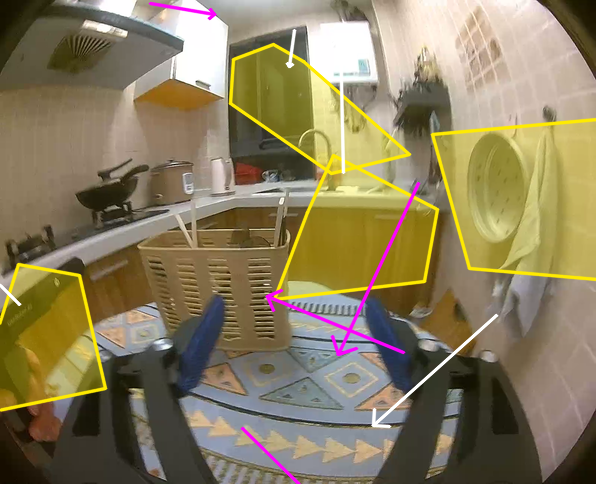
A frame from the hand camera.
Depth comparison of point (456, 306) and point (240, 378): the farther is point (456, 306).
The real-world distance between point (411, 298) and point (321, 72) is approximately 158.6cm.
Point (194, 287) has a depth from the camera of 24.5cm.
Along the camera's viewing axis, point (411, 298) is 105.9cm out.
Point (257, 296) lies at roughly 25.0cm from the camera.
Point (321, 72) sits 131.4cm from the camera.
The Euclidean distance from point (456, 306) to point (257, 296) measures 77.9cm.
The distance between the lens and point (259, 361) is 25.9cm.
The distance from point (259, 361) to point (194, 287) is 12.3cm.
